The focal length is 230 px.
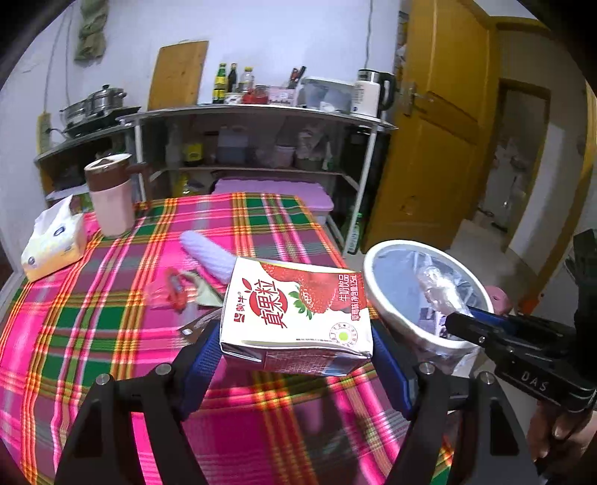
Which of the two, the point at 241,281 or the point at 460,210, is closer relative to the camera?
the point at 241,281

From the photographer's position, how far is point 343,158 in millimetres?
1227

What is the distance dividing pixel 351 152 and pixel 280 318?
4.192 feet

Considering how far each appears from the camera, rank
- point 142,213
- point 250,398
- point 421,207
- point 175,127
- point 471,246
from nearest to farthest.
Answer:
point 250,398
point 142,213
point 175,127
point 421,207
point 471,246

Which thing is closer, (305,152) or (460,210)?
(305,152)

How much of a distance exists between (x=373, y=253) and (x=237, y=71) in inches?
48.07

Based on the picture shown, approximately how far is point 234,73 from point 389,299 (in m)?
1.27

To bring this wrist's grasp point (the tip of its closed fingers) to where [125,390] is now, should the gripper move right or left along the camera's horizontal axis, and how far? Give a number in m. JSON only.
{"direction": "left", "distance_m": 0.064}

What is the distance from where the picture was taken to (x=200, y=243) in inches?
11.14

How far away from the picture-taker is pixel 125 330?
0.621 ft

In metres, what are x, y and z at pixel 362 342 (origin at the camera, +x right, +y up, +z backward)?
(0.031, -0.039, -0.102)

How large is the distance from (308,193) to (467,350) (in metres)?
0.96

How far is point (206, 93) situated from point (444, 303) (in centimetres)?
138.3

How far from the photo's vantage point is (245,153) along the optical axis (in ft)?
3.58

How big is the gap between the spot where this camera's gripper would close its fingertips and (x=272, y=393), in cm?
9.1

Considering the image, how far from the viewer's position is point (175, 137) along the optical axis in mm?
933

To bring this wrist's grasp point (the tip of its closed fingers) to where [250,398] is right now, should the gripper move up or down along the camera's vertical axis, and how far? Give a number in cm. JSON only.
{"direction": "down", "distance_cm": 8.1}

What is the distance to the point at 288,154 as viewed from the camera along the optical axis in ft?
3.66

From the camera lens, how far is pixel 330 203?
987mm

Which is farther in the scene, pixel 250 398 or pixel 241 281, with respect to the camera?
pixel 250 398

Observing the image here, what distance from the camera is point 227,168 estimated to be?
3.563 ft

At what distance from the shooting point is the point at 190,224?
0.37 meters

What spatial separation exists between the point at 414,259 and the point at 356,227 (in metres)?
0.77

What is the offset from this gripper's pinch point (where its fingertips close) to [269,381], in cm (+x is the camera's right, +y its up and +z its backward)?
(-2.3, -7.1, -5.0)

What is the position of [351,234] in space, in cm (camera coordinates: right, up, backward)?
(28.4, 13.5, -114.7)

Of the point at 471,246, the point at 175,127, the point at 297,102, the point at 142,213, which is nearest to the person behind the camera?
the point at 142,213

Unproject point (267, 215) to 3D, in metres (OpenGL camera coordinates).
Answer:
(-0.054, 0.085, -0.423)
